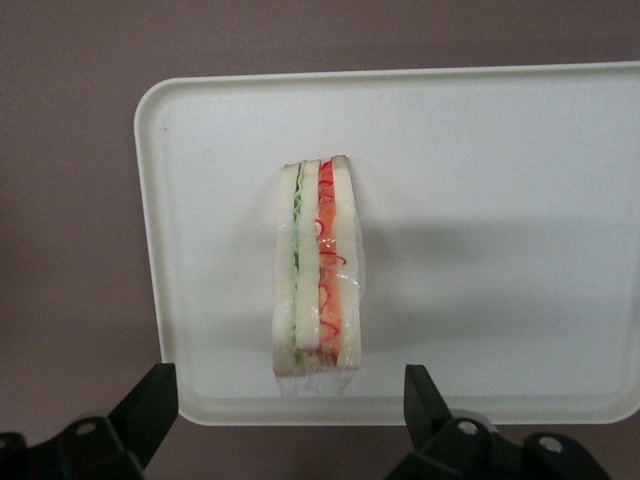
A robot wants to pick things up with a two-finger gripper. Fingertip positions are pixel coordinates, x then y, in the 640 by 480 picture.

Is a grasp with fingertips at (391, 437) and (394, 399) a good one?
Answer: No

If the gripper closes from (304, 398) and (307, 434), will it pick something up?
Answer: Yes

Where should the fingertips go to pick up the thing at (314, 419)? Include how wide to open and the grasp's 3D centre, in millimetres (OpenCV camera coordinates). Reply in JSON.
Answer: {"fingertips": [[291, 431], [292, 402]], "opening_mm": 28, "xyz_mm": [-25, 142, 320]}

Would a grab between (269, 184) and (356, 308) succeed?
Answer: No

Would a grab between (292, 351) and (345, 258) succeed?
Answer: No

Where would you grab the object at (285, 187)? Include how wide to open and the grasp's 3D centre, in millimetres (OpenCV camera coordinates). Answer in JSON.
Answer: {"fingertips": [[258, 292], [373, 304]], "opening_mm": 65, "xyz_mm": [-4, 30, 218]}

